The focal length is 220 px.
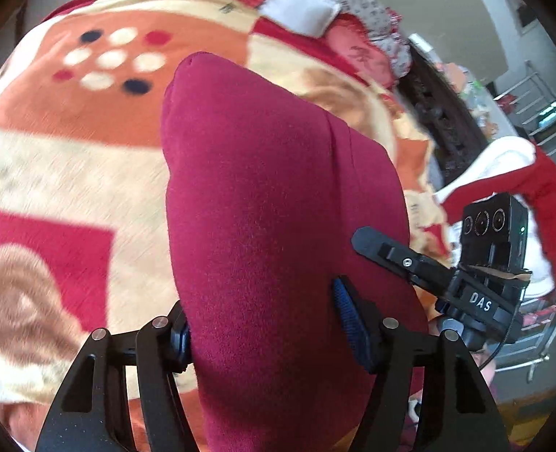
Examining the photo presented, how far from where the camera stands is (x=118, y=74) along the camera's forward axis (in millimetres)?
160

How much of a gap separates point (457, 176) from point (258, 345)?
1.19 meters

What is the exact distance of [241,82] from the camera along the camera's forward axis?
11.0 cm

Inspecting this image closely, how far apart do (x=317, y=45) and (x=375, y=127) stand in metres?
0.25

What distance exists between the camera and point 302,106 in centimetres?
12.8

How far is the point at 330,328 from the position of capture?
0.315ft

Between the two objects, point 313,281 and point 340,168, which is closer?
point 313,281

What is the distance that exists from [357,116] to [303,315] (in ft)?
1.05

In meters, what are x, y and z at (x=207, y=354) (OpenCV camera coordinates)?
(-0.026, 0.048, 0.071)

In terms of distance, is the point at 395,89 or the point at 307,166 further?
the point at 395,89

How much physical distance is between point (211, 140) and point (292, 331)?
8.8cm

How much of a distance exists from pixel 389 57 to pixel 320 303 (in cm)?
113.2

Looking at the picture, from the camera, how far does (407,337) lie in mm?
64

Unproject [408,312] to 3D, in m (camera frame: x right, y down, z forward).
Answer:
(0.091, 0.060, 0.128)

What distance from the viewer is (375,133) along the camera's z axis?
331 mm

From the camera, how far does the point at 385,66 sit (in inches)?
27.81

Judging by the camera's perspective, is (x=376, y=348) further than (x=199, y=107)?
No

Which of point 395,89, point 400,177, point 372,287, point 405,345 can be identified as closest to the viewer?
point 405,345

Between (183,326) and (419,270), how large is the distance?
12.6 cm

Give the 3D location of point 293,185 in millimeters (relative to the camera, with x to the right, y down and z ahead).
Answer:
(8, -19, 104)

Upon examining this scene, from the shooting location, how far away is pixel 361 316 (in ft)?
0.26

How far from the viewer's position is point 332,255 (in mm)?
113

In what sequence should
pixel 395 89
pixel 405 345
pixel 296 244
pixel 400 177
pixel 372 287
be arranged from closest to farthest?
1. pixel 405 345
2. pixel 296 244
3. pixel 372 287
4. pixel 400 177
5. pixel 395 89
